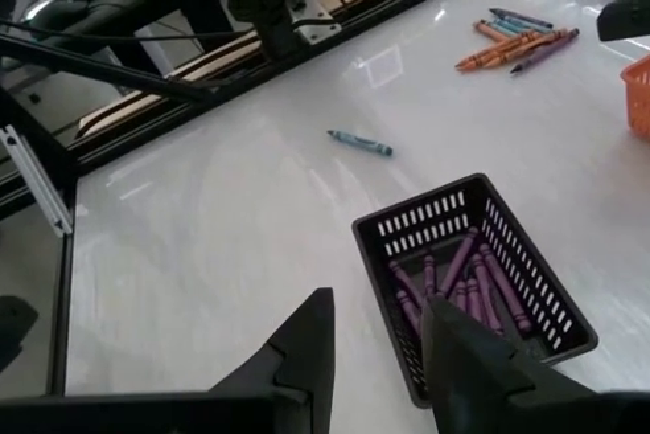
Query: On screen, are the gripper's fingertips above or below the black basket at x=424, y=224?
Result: below
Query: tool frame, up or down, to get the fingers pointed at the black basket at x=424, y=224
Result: down
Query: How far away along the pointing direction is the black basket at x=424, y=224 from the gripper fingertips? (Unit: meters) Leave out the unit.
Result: 0.243
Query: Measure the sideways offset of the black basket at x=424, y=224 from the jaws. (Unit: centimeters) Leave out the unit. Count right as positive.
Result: 6.1
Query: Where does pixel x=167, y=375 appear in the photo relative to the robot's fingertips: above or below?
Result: below
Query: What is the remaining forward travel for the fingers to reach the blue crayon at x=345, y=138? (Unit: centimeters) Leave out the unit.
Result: 40.5
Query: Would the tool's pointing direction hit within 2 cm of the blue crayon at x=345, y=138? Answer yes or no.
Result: yes
